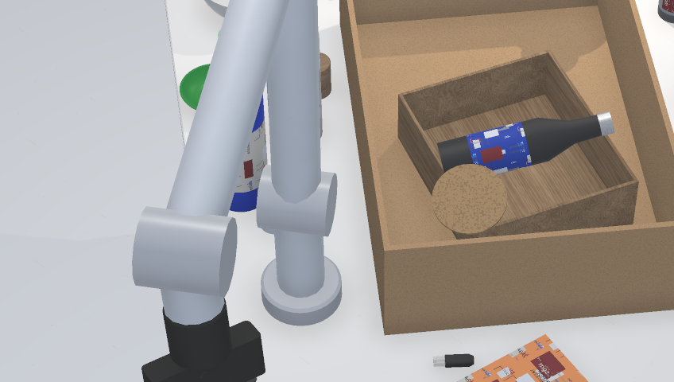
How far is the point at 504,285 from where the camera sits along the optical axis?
2.584 meters

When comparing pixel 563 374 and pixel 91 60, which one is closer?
pixel 563 374

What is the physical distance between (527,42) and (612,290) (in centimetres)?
52.7

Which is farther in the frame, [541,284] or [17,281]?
[17,281]

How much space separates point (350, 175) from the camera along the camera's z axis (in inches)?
111.40

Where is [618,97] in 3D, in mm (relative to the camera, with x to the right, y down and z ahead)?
(409, -136, 2919)

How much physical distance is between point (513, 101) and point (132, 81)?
1400 millimetres

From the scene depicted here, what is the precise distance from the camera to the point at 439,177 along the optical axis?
2737mm

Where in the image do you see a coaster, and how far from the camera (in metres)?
(469, 199), 2.626 metres

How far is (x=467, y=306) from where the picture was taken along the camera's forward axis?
2.609 meters

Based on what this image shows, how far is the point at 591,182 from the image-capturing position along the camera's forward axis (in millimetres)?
2804

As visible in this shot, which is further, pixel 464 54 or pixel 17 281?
pixel 17 281

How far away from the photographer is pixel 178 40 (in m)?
3.022

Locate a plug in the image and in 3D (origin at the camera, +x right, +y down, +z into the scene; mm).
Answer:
(454, 360), at (151, 219, 2592)

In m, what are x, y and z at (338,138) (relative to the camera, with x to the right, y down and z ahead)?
(0.002, -0.076, 2.879)

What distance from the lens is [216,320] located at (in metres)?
2.044

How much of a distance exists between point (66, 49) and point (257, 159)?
5.125ft

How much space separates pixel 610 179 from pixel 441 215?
289mm

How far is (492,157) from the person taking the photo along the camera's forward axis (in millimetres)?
2647
